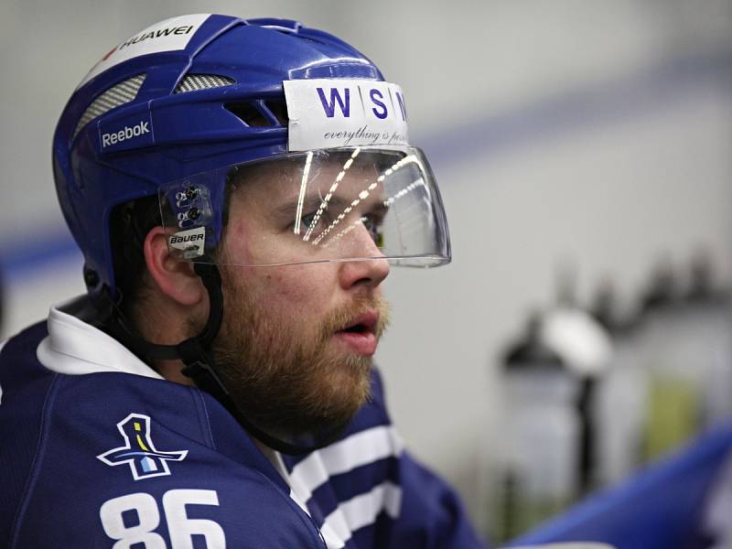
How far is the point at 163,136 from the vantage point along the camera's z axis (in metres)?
2.05

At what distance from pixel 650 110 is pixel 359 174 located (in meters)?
5.32

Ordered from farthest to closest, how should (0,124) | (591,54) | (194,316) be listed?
(591,54), (0,124), (194,316)

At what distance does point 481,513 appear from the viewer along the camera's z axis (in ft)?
14.7

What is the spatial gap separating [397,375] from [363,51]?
0.89 meters

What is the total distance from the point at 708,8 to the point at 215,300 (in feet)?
20.2

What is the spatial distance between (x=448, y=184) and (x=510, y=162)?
59 centimetres

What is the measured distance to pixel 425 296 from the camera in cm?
517

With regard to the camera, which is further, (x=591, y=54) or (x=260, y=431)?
(x=591, y=54)

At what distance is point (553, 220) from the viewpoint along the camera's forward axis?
6.25m

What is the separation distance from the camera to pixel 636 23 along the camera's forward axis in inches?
276

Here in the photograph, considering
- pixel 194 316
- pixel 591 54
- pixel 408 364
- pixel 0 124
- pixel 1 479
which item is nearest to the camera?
pixel 1 479

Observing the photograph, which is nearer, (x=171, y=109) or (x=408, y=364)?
(x=171, y=109)

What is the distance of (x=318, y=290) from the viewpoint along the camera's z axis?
2096 millimetres

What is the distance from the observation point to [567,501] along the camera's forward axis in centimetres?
420

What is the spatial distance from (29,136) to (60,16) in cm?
23

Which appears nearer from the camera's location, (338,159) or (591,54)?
(338,159)

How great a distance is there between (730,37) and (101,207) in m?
6.56

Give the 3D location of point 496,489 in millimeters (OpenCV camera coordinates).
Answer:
(281, 462, 4238)

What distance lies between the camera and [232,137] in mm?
2025

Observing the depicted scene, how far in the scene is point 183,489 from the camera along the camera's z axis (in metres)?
1.71

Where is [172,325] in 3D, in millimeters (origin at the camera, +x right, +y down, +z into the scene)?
(-218, 57, 2213)

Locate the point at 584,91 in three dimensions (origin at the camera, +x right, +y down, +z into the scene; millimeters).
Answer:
(720, -602, 6492)
